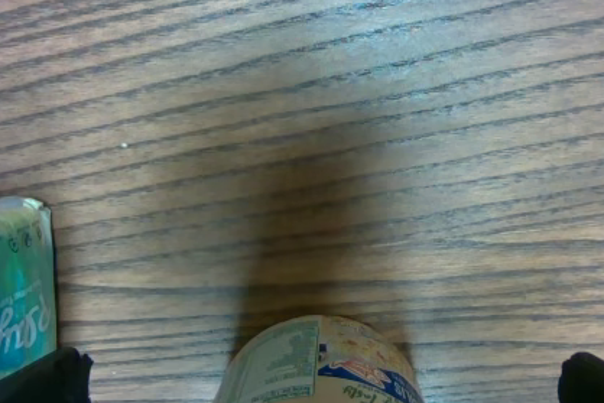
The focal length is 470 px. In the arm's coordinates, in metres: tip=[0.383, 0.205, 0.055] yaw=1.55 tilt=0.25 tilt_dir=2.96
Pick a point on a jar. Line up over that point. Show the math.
Jar: at (320, 402)
Where the gripper would land: (330, 277)
Gap right in the image ~ -0.004 m
Gap up in the image ~ -0.016 m
Image right, in the arm's axes = (cos(yaw), sin(yaw)) = (cos(1.55), sin(1.55)) = (0.021, 1.000)
Image up, in the arm's axes = (-sin(yaw), cos(yaw)) = (-1.000, 0.021)
Move = gap right * image right + gap up * image up = -0.004 * (0.021, 1.000) + (-0.016) * (-1.000, 0.021) = (0.016, -0.004) m
New position = tip + move = (0.383, 0.205) + (0.016, -0.004) = (0.399, 0.201) m
Distance to move = sqrt(0.016**2 + (-0.004)**2) = 0.016 m
Lined up already (within 0.02 m)? 0.016 < 0.02, so yes
